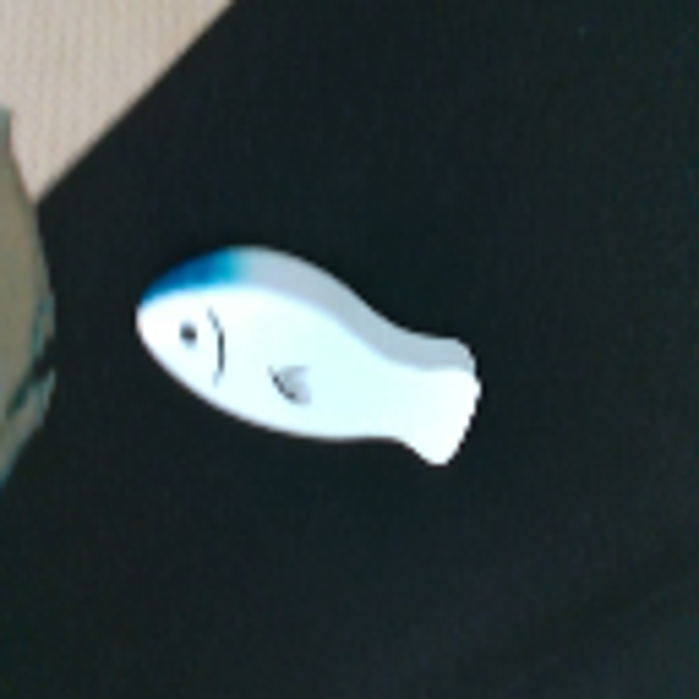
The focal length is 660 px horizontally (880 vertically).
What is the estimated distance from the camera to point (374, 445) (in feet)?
0.653

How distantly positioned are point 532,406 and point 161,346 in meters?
0.105

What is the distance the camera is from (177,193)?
16.9 cm

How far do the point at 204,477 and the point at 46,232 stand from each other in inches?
2.76

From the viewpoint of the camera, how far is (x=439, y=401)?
186 millimetres

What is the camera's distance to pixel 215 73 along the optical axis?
6.19 inches

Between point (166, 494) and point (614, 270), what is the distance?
0.140m

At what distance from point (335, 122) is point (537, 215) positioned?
2.12 inches

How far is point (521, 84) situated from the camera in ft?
0.512

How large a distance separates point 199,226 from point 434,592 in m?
0.119

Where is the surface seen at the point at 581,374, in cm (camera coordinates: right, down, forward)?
(6.5, 0.4, 18.8)

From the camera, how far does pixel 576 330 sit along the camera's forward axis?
0.182m

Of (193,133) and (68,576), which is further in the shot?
(68,576)

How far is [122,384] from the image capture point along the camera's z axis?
0.636 feet

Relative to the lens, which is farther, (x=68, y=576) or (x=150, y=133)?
(x=68, y=576)

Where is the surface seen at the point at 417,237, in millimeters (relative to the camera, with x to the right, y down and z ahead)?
(18, -23, 172)

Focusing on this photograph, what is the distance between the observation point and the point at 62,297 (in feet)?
0.602

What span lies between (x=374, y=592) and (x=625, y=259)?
113mm

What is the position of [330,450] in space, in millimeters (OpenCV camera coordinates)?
(-6, 21, 200)

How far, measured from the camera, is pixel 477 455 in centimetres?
20.0
